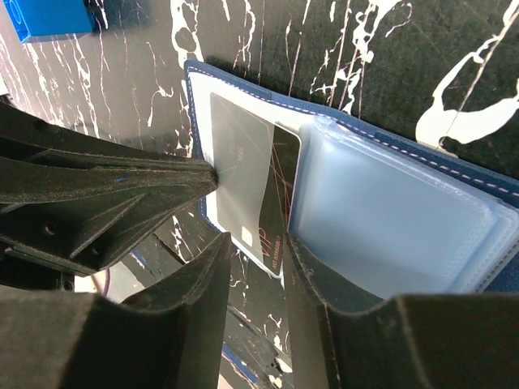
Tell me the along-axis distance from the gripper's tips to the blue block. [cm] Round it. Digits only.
13
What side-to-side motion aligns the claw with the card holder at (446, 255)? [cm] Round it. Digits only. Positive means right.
6
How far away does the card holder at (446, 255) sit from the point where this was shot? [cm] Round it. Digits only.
9
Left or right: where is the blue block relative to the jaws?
left
